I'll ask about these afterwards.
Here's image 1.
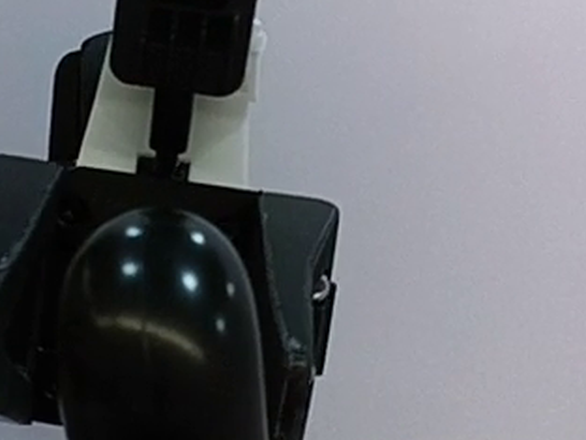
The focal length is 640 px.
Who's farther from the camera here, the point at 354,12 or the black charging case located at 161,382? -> The point at 354,12.
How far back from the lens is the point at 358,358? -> 63.4 cm.
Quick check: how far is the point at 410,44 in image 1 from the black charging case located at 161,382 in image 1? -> 57.3 cm.
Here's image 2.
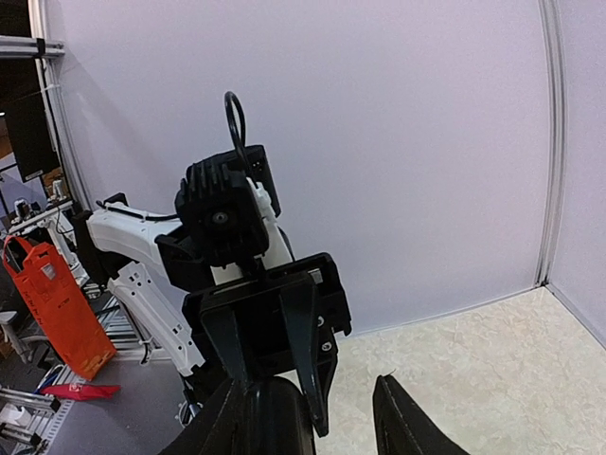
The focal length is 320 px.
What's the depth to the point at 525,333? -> 53.6 cm.
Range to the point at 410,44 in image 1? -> 58.9 cm.
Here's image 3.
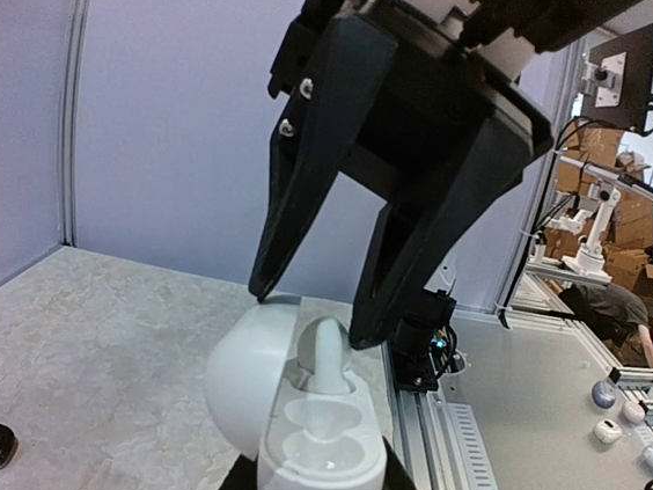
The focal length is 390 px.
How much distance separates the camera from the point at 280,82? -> 14.3 cm.
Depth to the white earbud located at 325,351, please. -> 9.7 cm.
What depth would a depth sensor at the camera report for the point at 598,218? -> 114.4 cm.
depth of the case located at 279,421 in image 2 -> 10.6 cm.
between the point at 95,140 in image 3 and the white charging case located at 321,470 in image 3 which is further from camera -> The point at 95,140 in image 3.
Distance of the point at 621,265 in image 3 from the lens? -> 315.4 cm.
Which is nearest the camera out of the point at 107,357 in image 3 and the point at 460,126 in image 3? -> The point at 460,126 in image 3.
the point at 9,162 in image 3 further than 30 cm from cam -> Yes.
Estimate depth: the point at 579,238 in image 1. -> 63.8 cm.
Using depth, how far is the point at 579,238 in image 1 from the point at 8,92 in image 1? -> 59.9 cm.
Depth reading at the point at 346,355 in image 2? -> 61.8 cm.
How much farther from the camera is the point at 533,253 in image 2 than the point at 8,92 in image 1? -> 10.4 cm.
